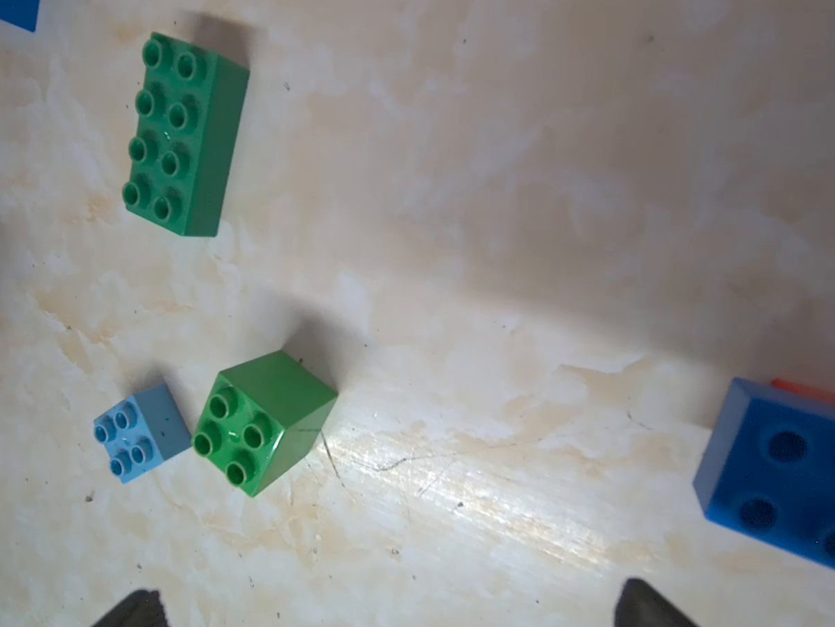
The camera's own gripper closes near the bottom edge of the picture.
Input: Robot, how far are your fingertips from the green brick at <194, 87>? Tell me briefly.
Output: Around 0.177 metres to the green brick at <194, 87>.
